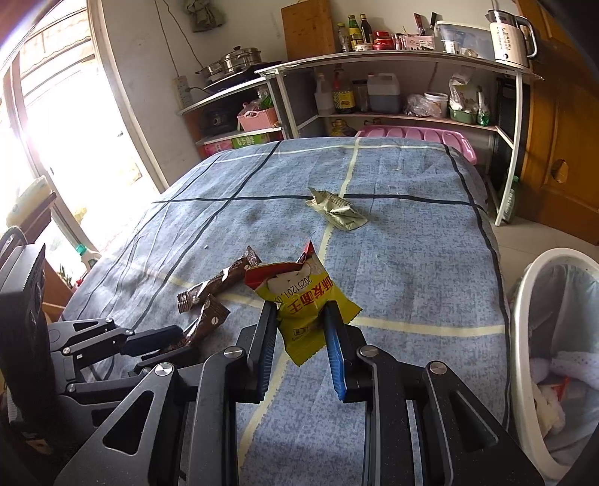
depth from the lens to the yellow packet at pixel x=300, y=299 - 4.3 inches.
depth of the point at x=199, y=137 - 50.9 inches.
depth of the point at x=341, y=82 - 36.7 inches.
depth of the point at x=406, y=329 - 5.4 inches.
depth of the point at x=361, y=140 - 14.6 inches.
